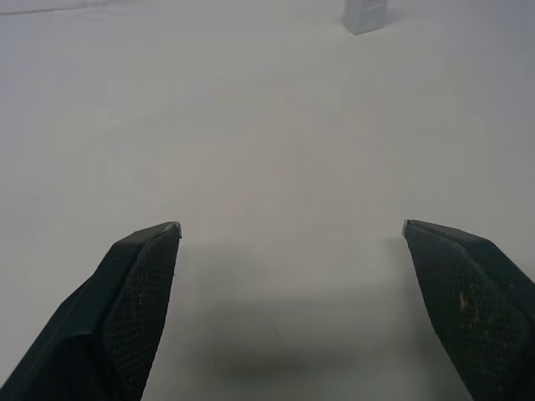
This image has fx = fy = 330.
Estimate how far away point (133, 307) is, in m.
0.066
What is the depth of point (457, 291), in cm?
7.2
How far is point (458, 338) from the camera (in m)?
0.072
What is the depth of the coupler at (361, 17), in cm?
20.4
